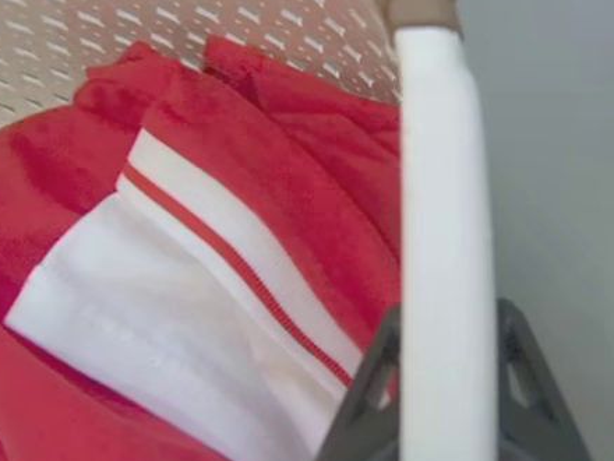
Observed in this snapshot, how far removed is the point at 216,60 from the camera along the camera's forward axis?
0.223 metres

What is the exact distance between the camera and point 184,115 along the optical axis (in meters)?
0.210

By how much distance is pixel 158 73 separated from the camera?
0.223 m

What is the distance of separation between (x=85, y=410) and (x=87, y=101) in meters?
0.101

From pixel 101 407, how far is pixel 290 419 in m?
0.045

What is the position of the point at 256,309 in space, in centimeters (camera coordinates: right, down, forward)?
(-1.2, 2.0, 18.0)

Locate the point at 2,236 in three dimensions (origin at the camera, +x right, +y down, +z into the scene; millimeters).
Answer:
(-82, 2, 203)

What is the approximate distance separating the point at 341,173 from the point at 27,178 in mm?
90

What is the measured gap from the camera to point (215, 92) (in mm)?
215

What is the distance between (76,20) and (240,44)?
0.164 feet

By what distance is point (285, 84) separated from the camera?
216mm

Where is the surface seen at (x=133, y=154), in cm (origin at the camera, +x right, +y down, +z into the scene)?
(-4.6, -2.0, 19.7)

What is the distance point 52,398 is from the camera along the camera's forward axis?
0.172m

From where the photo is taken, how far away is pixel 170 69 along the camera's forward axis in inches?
8.74

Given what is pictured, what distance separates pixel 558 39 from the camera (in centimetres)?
22.4

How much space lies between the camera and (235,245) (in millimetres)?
183
